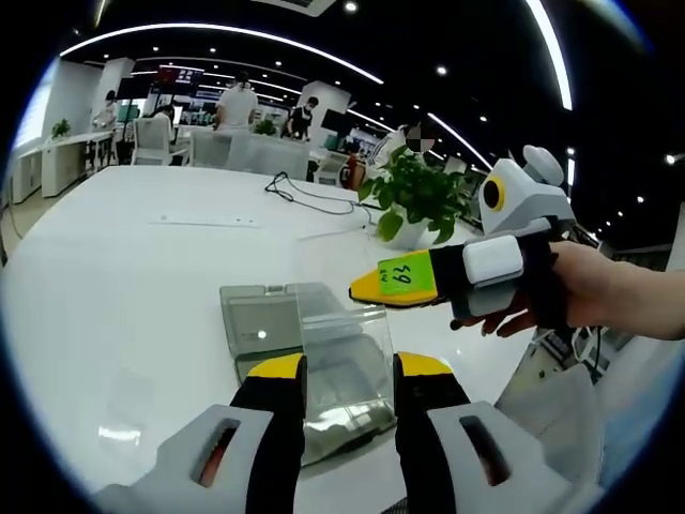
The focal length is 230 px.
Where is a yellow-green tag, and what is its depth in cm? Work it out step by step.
Location: (408, 273)
Edges: (379, 276), (432, 271)
Span in pixels = √((432 − 379)² + (276 − 271)²) = 53 px
Real span ≈ 2.9 cm
Distance from the camera = focal length × real span / span in pixels = 230 × 2.9 / 53 = 12.6 cm
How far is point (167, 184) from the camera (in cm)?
54.8
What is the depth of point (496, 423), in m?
0.044
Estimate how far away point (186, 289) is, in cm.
26.4
